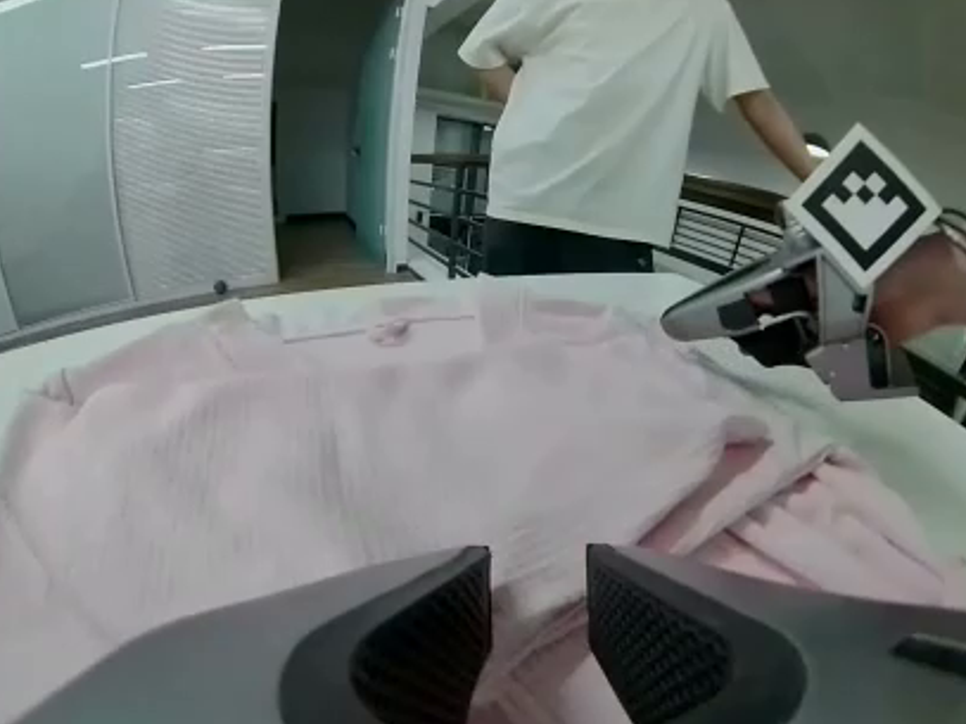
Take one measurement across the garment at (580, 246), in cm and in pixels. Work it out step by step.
Actual span ≈ 35.4 cm
Edges: (485, 246), (646, 246)
Apparent span = 646 - 485 = 161 px
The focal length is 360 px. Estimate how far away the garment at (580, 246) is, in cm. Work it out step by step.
Distance = focal length * actual span / apparent span = 360 * 35.4 / 161 = 79.2 cm
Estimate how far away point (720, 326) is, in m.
0.235
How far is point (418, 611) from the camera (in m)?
0.075
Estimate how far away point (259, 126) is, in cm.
177.1
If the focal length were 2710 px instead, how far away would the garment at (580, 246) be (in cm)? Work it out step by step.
Distance = focal length * actual span / apparent span = 2710 * 35.4 / 161 = 595.9 cm
